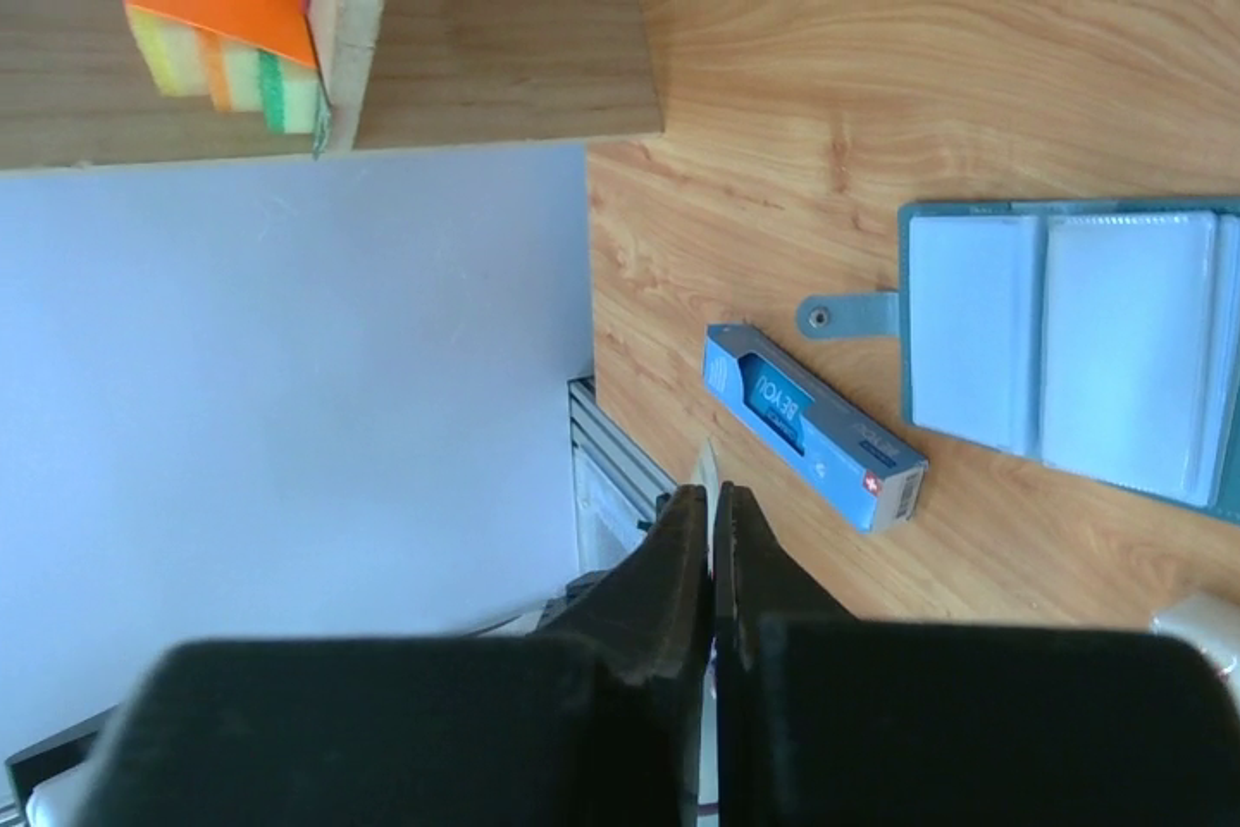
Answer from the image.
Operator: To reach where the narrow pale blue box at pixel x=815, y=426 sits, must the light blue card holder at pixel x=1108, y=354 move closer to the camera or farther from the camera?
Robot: Farther
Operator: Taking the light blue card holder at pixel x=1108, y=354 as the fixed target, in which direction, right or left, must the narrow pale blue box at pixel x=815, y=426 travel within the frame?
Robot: Right
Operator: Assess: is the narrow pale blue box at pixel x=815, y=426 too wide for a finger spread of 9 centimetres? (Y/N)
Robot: N
